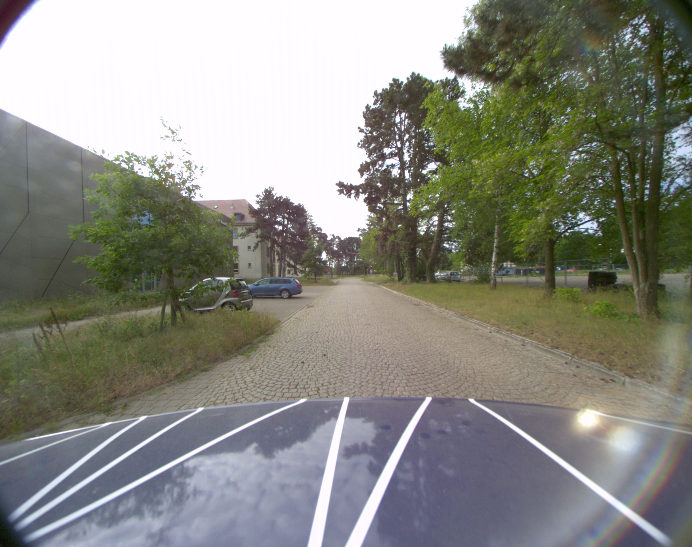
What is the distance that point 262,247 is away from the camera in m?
48.8

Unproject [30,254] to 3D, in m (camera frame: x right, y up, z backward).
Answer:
(-17.21, 1.18, -13.21)

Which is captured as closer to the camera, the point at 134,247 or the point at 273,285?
the point at 134,247

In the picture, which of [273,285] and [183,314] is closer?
[183,314]

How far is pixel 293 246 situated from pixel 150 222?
39936mm

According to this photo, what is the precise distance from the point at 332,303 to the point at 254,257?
39019 mm

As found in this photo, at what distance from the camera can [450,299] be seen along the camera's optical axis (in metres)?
11.8

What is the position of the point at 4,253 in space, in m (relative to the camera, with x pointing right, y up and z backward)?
(-17.25, 1.13, -12.23)

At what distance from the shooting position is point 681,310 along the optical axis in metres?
6.79

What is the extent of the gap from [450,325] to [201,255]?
24.8 feet

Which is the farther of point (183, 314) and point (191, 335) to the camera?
point (183, 314)

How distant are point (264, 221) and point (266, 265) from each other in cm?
1202

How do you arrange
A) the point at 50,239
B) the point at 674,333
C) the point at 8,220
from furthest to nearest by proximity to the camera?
1. the point at 50,239
2. the point at 8,220
3. the point at 674,333

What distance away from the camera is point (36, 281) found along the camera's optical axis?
44.0 feet

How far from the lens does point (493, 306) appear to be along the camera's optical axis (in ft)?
30.3

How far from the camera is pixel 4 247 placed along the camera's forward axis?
1223 centimetres

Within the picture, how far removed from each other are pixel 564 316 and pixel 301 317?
884 cm

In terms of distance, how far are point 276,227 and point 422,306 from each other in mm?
44831

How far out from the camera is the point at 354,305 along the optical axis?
12993 millimetres

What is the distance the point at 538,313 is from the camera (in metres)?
7.54

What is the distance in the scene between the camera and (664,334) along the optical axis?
486 centimetres

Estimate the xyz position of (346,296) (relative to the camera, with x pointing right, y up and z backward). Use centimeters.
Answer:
(-6, -150, -1815)

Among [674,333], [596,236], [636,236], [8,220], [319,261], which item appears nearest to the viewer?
[674,333]
